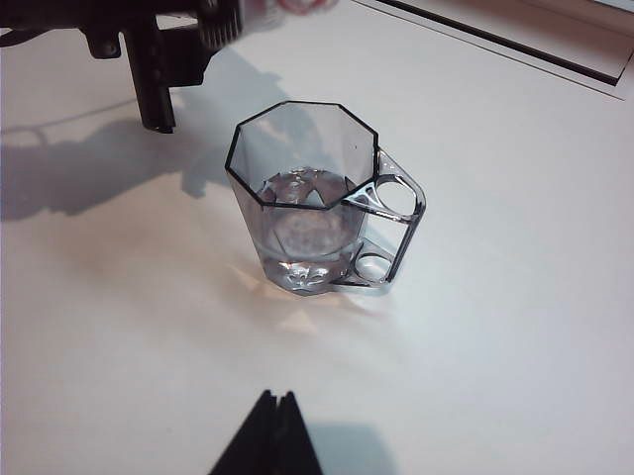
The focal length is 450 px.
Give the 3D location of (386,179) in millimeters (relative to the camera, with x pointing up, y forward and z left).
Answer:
(29, 230, -33)

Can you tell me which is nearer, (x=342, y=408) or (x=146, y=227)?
(x=342, y=408)

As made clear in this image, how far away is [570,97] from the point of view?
41.3 cm

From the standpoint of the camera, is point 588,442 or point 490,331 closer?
point 588,442

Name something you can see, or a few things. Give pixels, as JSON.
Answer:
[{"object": "mug", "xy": [308, 198]}]

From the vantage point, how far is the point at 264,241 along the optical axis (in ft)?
0.822

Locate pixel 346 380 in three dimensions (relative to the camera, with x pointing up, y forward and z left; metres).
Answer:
(-0.084, 0.263, -0.014)

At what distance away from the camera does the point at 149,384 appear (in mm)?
262

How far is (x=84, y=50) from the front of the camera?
447mm

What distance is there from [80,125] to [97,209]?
0.099 m

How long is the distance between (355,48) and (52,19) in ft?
0.999

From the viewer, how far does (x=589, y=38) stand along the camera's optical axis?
0.466 m

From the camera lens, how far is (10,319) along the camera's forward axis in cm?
28.4

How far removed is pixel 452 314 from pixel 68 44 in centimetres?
44.9

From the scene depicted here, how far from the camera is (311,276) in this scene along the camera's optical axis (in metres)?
0.275

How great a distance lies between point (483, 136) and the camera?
38.3 cm

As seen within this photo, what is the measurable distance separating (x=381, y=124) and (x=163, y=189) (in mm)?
189

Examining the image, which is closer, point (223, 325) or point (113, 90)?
point (223, 325)
